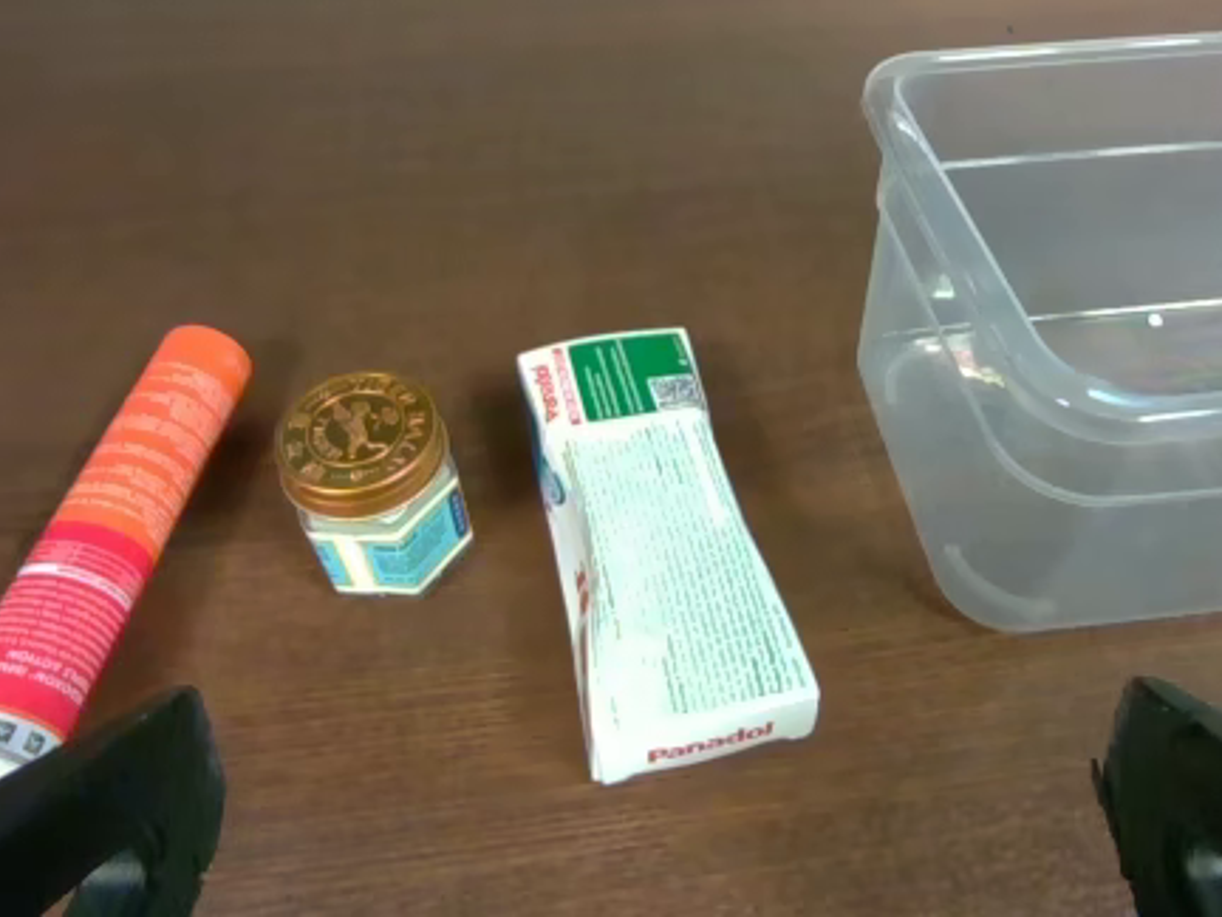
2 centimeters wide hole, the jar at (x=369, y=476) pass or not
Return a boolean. False
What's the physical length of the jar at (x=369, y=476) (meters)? 0.059 meters
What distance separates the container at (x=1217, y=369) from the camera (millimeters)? 306 millimeters
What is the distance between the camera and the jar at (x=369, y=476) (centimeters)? 21.5 centimeters
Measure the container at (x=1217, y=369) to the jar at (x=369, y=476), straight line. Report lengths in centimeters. 27.1 centimeters
